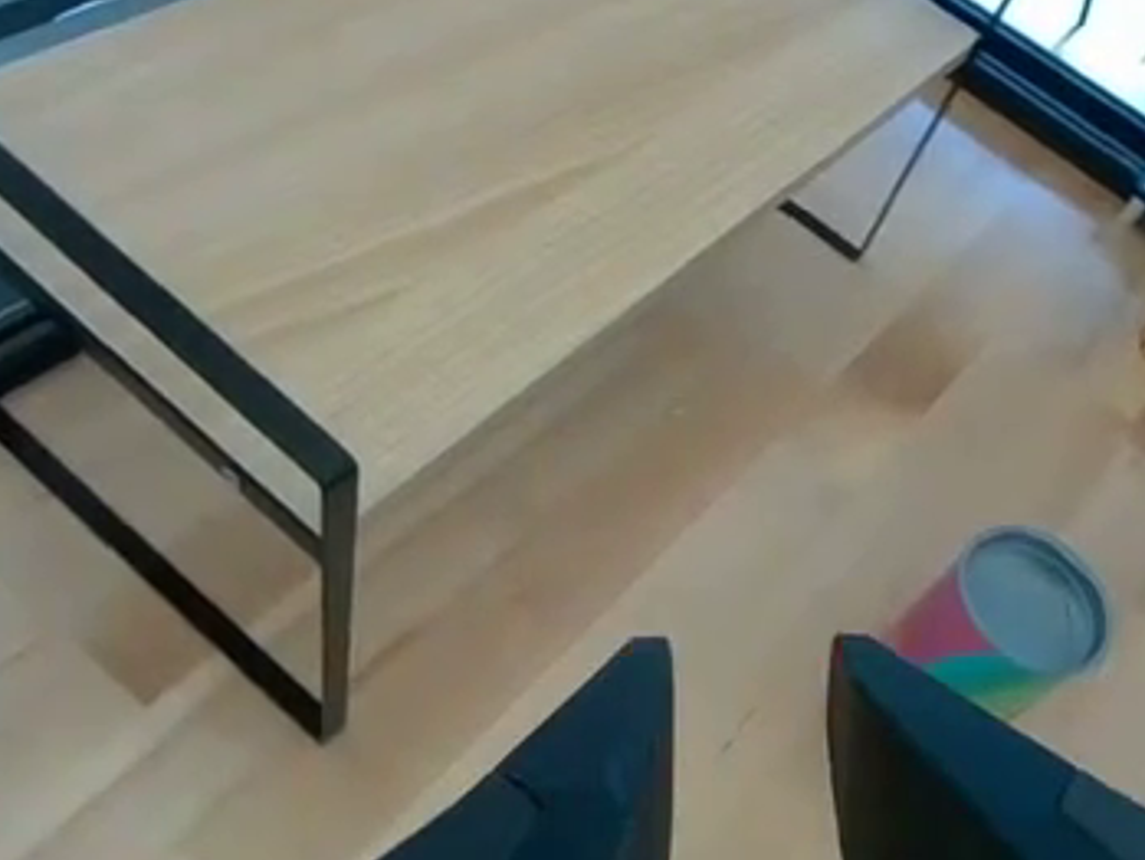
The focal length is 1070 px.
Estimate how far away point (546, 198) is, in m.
0.36
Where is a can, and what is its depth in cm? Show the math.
Position in the image: (1002, 631)
Endpoints: (951, 569), (1065, 678)
Size in pixels = √((1065 − 951)² + (678 − 569)²) = 158 px
Actual size ≈ 5.7 cm
Distance from the camera = focal length × actual size ÷ size in pixels = 1070 × 5.7 ÷ 158 = 38.6 cm
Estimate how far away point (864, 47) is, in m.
0.47
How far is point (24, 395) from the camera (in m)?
0.43
